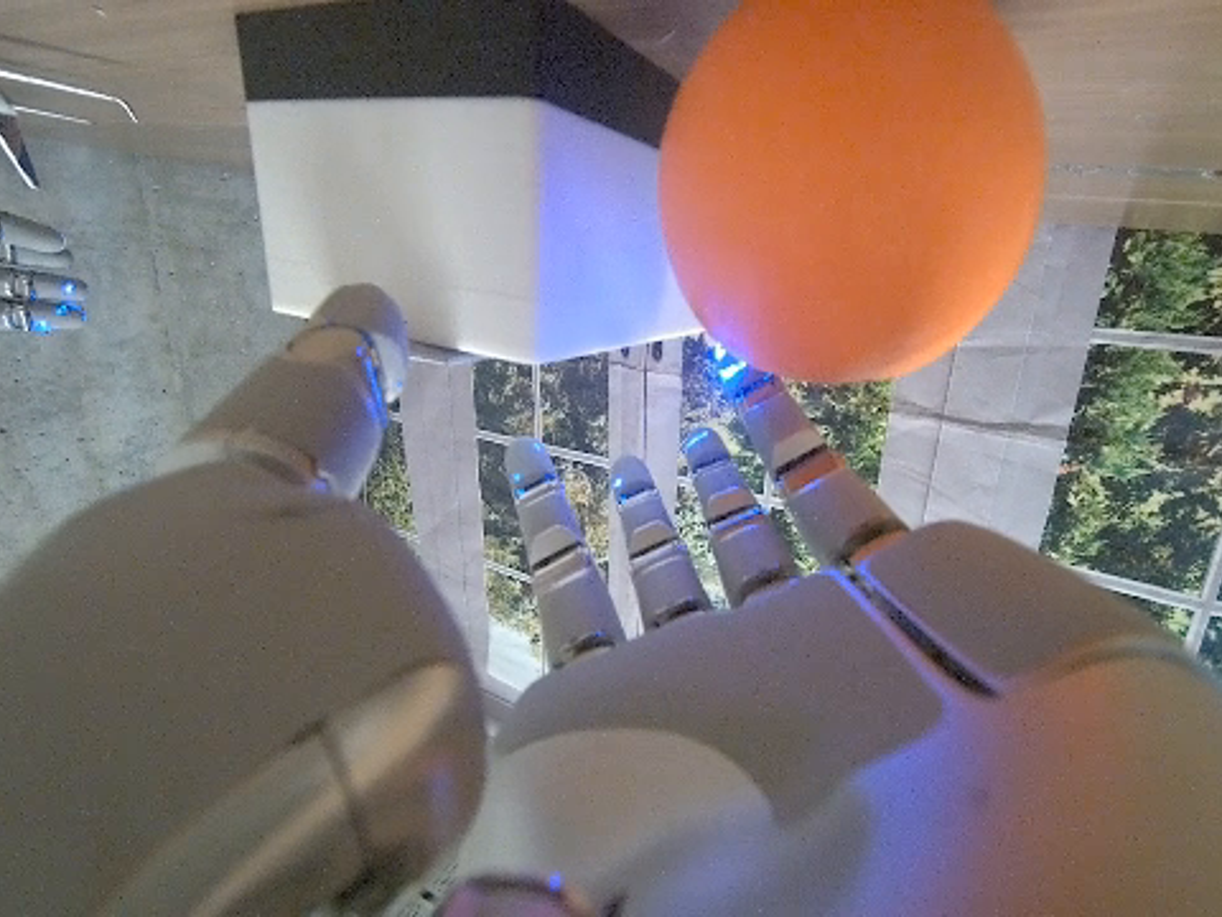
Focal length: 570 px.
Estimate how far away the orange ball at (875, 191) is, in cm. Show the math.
Physical span: about 6.8 cm
Endpoints: (660, 191), (1042, 191)
Apparent span = 1042 - 660 = 382 px
Distance = focal length * physical span / apparent span = 570 * 6.8 / 382 = 10.1 cm
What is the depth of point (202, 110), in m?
0.354
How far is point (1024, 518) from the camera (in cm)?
53.8
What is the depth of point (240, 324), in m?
0.883
